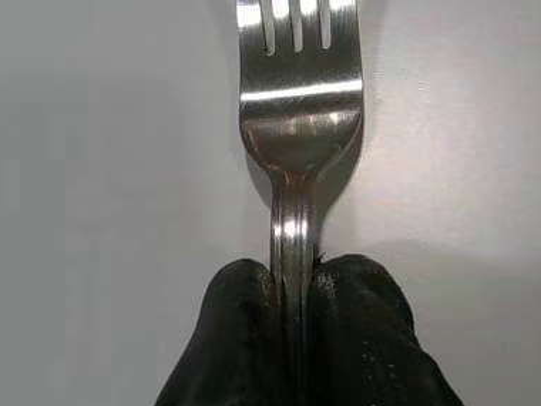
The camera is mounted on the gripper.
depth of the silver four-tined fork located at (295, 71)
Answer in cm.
10.7 cm.
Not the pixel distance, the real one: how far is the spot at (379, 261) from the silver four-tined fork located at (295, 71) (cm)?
3.8 cm.
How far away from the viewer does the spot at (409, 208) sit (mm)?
111 mm.
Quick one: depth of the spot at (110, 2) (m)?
0.139 m.
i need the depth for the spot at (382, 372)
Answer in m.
0.069 m.
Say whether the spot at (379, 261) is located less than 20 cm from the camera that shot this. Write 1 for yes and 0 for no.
1
